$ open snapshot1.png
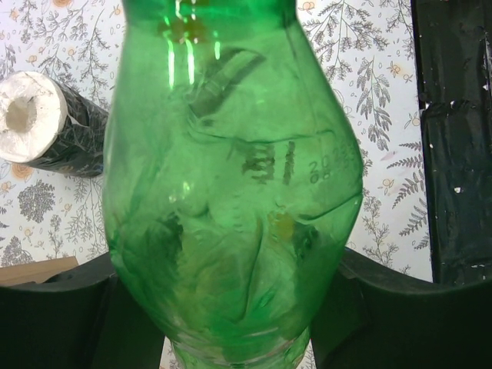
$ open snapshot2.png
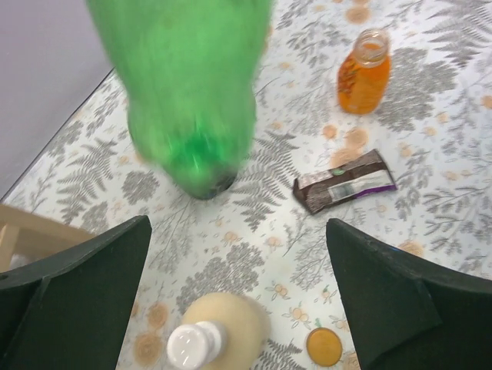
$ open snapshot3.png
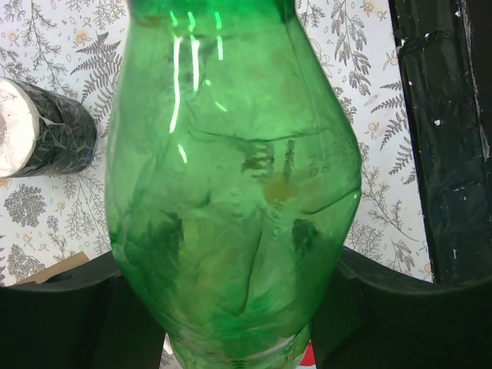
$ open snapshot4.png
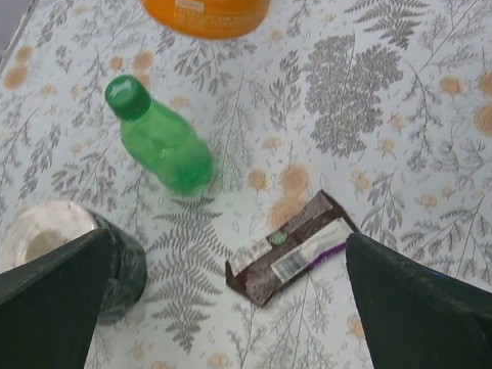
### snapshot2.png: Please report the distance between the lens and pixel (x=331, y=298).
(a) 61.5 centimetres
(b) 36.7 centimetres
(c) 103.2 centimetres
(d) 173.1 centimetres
(b) 36.7 centimetres

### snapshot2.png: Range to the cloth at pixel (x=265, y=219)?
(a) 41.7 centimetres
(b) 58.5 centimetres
(a) 41.7 centimetres

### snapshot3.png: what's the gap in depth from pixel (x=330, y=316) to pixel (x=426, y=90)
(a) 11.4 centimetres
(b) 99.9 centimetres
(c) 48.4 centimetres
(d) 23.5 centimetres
(d) 23.5 centimetres

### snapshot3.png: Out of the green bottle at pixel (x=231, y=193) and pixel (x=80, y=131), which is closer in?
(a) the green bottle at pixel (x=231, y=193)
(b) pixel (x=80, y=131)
(a) the green bottle at pixel (x=231, y=193)

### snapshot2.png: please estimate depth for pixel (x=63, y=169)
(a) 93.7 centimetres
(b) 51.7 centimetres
(b) 51.7 centimetres

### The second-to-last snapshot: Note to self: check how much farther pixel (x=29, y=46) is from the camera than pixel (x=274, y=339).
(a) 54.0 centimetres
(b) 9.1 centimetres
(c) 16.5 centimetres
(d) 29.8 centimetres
(d) 29.8 centimetres

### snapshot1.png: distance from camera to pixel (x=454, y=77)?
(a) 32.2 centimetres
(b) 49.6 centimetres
(a) 32.2 centimetres

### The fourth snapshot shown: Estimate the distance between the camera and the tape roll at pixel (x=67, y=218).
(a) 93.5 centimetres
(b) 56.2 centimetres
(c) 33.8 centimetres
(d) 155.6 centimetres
(c) 33.8 centimetres

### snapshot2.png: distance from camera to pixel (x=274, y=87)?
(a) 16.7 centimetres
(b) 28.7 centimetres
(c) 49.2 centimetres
(c) 49.2 centimetres

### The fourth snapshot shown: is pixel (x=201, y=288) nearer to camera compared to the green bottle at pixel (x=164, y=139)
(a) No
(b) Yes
(a) No

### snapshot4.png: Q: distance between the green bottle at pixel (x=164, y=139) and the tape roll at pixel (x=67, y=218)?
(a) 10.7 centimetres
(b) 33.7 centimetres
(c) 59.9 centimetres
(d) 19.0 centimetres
(a) 10.7 centimetres

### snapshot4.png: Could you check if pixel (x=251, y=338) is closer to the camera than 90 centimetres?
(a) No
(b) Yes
(b) Yes

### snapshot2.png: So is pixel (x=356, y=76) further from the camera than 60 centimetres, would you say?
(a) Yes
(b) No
(b) No

